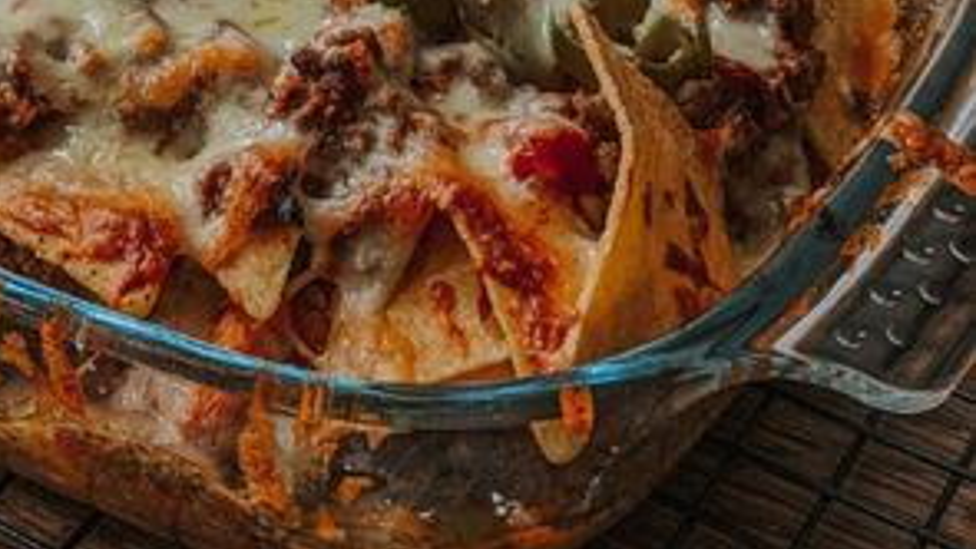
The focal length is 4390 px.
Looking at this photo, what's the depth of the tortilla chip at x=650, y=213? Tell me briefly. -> Roughly 75.7 cm from the viewpoint.
